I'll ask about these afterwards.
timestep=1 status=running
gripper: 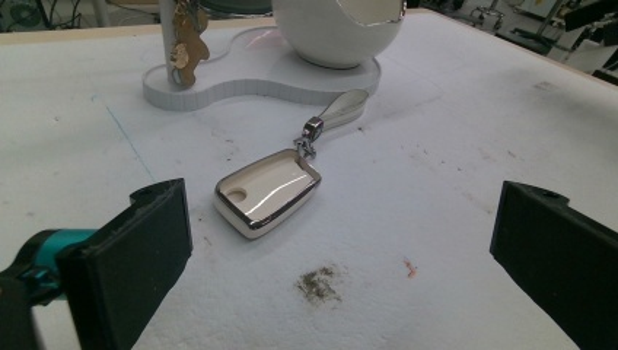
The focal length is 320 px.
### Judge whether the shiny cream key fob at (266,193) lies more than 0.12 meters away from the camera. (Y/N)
Y

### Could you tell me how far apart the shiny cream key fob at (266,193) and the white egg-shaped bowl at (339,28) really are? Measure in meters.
0.177 meters

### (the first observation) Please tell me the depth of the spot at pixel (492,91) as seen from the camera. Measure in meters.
0.406 meters

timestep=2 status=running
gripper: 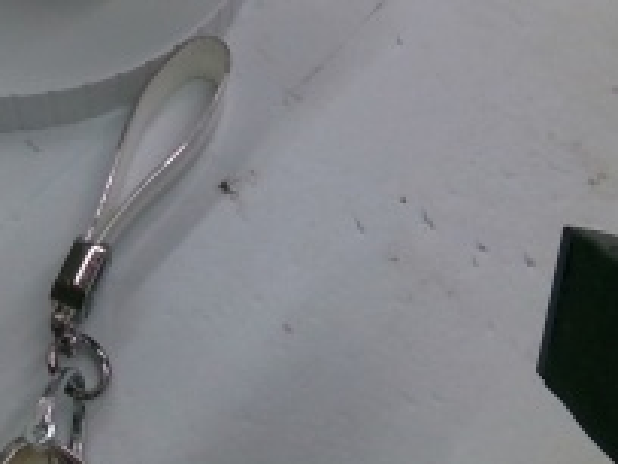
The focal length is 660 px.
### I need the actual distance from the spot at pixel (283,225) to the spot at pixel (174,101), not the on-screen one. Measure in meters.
0.052 meters

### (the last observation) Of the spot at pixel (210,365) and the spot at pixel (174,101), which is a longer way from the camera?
the spot at pixel (174,101)

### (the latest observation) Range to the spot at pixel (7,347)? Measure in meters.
0.154 meters

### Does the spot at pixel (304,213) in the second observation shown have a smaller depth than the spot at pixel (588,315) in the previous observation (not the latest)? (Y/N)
N

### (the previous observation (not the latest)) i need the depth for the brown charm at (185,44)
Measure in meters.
0.231 meters

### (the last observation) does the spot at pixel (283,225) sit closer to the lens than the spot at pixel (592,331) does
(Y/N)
N

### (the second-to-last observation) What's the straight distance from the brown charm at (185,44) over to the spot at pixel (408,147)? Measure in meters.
0.196 meters

